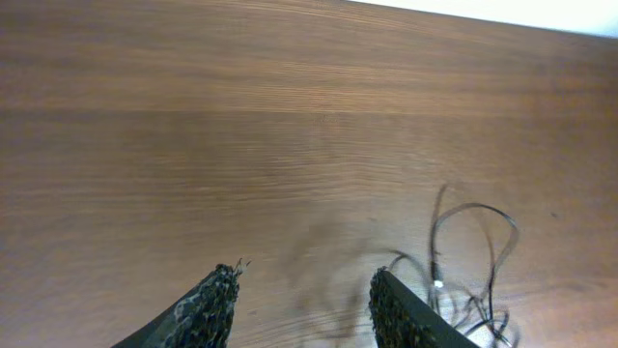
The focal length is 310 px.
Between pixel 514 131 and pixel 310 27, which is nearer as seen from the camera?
pixel 310 27

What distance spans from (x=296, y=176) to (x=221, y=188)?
0.281 feet

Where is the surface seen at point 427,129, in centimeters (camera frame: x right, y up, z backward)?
(16.0, 6.2, -42.5)

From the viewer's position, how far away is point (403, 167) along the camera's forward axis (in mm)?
409

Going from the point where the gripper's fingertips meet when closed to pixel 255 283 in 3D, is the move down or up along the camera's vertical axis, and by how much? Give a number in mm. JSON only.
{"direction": "down", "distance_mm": 85}

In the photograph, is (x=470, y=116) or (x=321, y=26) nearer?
(x=321, y=26)

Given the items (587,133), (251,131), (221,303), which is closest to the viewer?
(221,303)

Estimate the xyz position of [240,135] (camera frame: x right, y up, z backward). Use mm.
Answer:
(-77, 43, -351)

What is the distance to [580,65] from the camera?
0.53m

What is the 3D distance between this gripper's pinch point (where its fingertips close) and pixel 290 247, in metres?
0.27

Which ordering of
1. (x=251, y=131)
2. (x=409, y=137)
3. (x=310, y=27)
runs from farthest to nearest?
(x=409, y=137) > (x=310, y=27) > (x=251, y=131)

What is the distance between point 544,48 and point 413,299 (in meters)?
0.61

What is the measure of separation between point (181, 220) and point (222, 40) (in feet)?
0.67

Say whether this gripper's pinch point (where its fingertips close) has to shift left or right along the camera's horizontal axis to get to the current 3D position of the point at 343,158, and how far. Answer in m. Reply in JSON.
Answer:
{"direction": "right", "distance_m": 0.042}

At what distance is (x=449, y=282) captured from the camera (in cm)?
41.5

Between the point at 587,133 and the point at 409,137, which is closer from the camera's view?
the point at 409,137

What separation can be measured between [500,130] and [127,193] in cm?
49.8

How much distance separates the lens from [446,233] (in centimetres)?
42.0

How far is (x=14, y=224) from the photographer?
0.28 m

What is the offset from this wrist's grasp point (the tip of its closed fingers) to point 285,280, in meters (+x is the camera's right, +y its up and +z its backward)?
(-0.026, -0.085, -0.257)

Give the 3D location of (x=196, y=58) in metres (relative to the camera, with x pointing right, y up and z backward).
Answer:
(-0.125, 0.128, -0.344)

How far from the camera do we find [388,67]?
1.364ft

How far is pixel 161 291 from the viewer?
314mm

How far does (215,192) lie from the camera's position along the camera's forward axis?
0.34m

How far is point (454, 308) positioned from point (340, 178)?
23.6 centimetres

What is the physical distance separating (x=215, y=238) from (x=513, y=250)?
0.42 meters

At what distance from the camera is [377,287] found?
94mm
